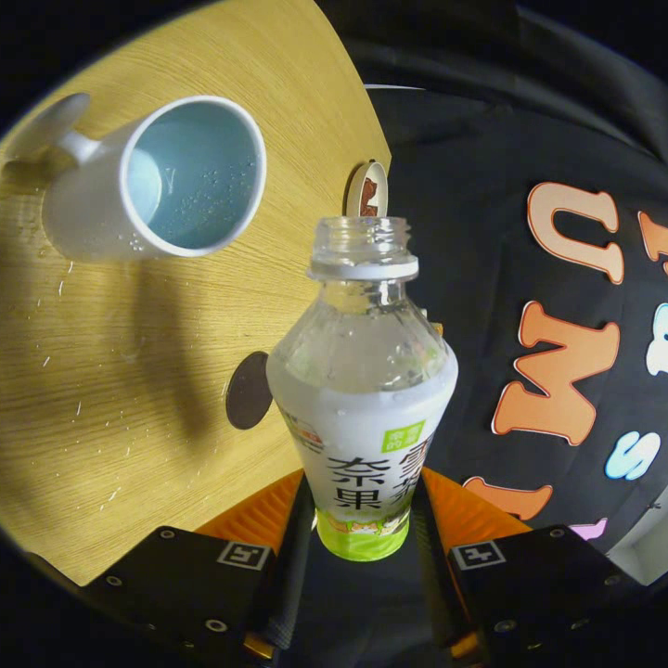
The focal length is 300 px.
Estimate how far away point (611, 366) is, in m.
0.594
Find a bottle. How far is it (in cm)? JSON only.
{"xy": [363, 360], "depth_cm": 8.0}
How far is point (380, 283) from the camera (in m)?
0.079
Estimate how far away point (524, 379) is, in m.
0.636
